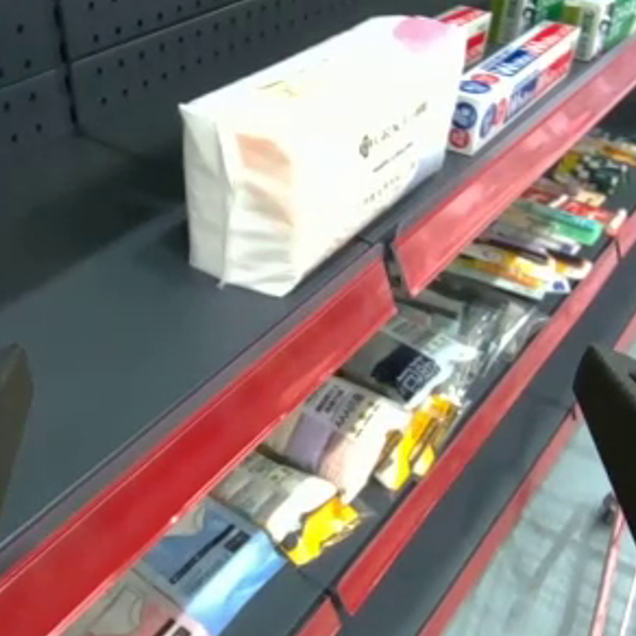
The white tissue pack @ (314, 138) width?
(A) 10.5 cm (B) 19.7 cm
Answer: A
